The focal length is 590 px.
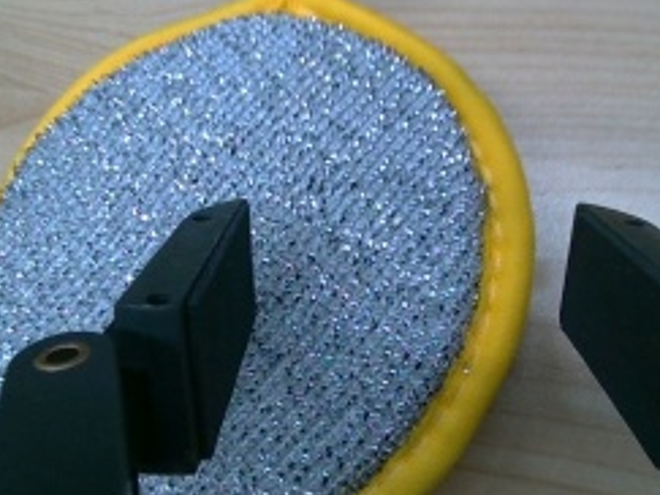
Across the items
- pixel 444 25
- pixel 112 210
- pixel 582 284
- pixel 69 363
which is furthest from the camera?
pixel 444 25

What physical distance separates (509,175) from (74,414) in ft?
0.27

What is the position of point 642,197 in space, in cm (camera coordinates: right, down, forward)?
(6.9, -1.1, 12.6)

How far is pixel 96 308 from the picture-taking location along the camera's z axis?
0.12 meters

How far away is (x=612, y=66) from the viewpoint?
136 millimetres

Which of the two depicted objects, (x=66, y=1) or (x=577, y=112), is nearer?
(x=577, y=112)

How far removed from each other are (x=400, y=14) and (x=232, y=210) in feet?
0.31

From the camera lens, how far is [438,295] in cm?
10.2

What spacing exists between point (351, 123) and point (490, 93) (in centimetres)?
4.6

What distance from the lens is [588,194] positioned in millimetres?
129

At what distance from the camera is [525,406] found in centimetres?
12.0

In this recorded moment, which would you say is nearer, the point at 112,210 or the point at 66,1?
the point at 112,210

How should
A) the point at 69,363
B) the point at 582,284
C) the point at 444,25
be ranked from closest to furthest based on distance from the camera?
the point at 69,363 → the point at 582,284 → the point at 444,25

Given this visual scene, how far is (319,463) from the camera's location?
0.325 ft

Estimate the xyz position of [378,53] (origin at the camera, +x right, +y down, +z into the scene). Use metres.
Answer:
(0.010, -0.039, 0.118)

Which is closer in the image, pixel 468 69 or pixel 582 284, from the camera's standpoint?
pixel 582 284

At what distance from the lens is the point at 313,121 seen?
11.7 cm

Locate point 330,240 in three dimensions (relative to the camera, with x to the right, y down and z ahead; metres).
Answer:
(0.000, -0.001, 0.109)

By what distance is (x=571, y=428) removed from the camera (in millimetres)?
116

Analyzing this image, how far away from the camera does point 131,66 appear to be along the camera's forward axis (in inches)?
5.17

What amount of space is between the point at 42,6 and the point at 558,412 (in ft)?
0.61

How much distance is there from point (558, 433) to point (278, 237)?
6.8cm

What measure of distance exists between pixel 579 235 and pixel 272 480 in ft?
0.21
